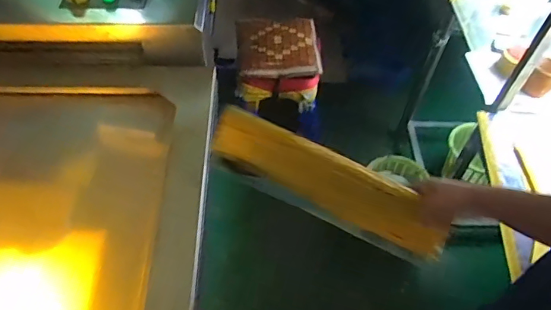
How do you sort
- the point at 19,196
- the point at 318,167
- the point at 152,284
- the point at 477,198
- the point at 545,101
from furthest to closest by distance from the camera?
the point at 545,101 → the point at 19,196 → the point at 152,284 → the point at 318,167 → the point at 477,198

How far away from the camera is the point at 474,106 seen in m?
1.954

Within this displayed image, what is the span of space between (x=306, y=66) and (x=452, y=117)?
0.772m

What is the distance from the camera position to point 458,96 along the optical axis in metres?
1.917

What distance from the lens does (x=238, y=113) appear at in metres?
0.746

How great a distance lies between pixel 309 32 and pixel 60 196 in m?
1.097

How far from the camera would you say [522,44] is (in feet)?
4.562

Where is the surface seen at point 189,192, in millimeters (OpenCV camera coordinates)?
(-168, 73, 893)

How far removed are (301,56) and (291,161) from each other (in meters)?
1.043

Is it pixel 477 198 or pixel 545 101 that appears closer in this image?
pixel 477 198

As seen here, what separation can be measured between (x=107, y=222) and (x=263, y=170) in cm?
61.3

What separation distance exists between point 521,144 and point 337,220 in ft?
2.317

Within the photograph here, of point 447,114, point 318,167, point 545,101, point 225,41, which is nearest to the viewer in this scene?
point 318,167

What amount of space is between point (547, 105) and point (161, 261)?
1129 mm

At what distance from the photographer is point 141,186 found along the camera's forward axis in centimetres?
118.3

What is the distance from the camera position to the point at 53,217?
1156 millimetres

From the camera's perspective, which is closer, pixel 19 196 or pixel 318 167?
pixel 318 167

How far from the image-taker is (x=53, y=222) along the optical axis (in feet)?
3.797

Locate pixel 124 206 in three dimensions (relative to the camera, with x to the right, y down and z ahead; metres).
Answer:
(-0.395, 0.136, 1.199)

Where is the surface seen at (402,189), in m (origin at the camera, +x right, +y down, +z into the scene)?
(0.196, 0.053, 0.705)

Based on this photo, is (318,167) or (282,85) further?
(282,85)

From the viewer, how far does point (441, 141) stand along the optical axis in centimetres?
206.5

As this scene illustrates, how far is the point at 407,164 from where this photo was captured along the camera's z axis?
6.022 ft
